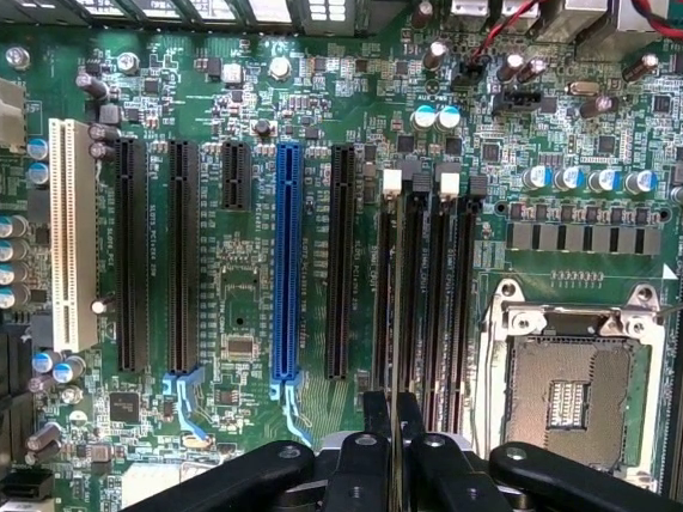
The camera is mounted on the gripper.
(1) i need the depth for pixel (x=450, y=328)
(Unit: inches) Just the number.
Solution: 7.4
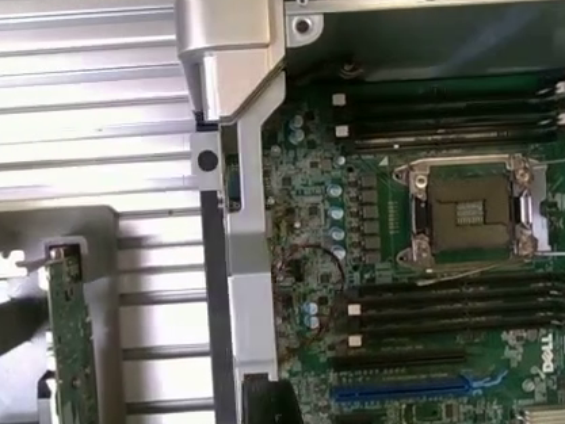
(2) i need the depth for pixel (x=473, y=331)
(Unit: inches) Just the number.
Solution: 14.8
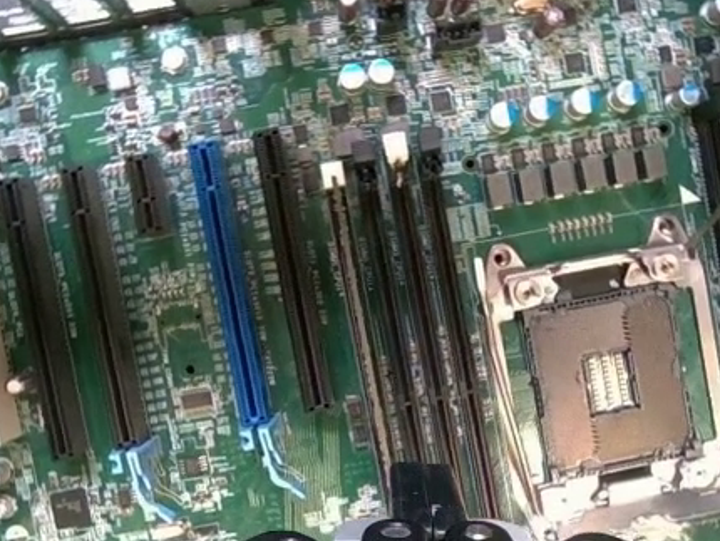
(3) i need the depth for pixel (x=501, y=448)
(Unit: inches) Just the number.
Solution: 8.5
